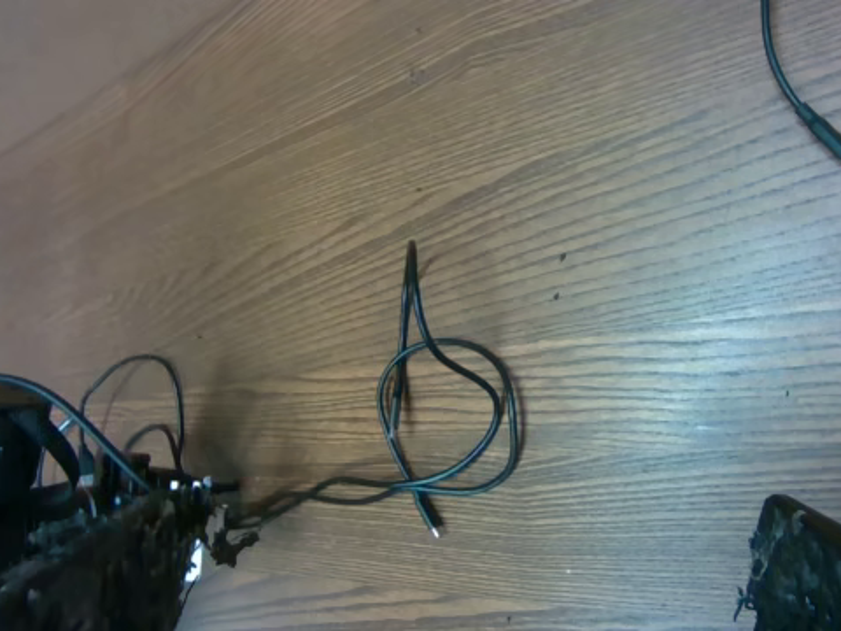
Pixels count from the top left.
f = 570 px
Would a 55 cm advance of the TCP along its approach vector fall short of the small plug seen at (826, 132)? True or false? false
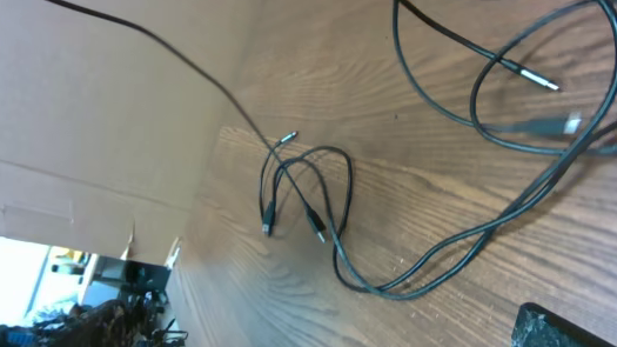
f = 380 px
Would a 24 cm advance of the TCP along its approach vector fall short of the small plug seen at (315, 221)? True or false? true
